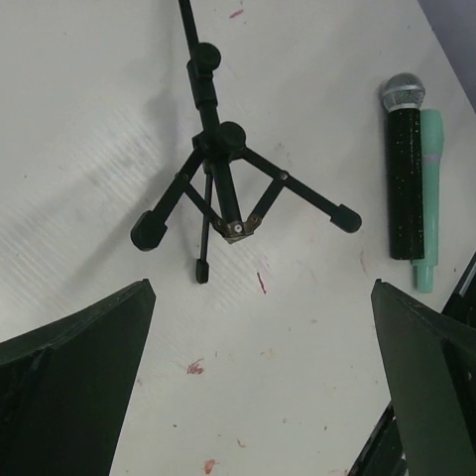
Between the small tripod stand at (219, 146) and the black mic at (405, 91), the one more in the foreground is the small tripod stand.
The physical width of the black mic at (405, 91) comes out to 1.6 inches.
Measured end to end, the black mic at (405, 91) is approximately 8.9 inches.
